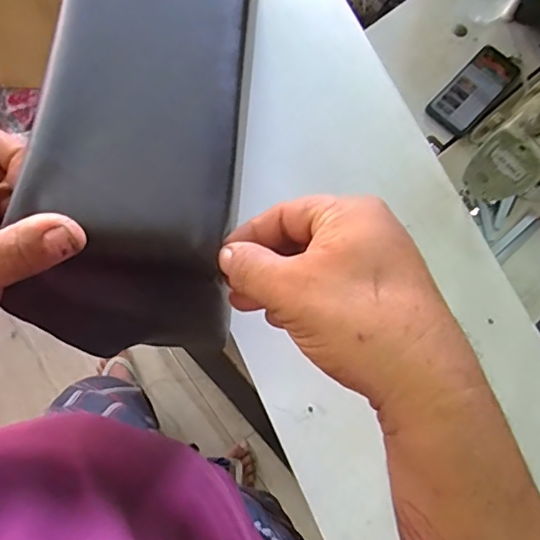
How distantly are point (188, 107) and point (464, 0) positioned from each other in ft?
2.543

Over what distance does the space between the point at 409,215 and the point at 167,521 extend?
60.2 cm

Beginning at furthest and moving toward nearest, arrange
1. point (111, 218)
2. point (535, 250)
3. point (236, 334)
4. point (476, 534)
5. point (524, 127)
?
point (535, 250) > point (236, 334) > point (524, 127) > point (111, 218) > point (476, 534)

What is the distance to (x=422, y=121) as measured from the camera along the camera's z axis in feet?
2.745

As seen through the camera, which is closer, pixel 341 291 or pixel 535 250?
pixel 341 291

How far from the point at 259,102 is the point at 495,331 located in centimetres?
46.9

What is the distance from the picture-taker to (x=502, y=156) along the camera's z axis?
0.633 metres

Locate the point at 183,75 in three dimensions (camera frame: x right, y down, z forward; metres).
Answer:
(-0.050, -0.113, 0.305)

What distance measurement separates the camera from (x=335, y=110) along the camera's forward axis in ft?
2.599

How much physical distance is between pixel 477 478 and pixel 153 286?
20.0 cm

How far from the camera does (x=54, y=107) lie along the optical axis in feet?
0.950

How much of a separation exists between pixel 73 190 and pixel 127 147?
1.50 inches

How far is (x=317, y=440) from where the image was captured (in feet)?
2.295

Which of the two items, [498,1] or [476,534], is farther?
[498,1]

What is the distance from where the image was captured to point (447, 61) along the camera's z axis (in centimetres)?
87.0

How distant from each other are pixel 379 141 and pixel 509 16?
0.338 meters

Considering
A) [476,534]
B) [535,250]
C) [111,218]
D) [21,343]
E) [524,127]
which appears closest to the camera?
[476,534]

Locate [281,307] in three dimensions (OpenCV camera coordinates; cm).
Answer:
(0.5, 1.7, 23.9)

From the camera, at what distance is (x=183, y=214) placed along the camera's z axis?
0.283m

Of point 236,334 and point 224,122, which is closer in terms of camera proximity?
point 224,122

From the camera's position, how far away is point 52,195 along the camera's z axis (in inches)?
10.88

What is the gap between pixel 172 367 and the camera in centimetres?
149.8

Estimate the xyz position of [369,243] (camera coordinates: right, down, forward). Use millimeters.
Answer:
(45, -12, 234)
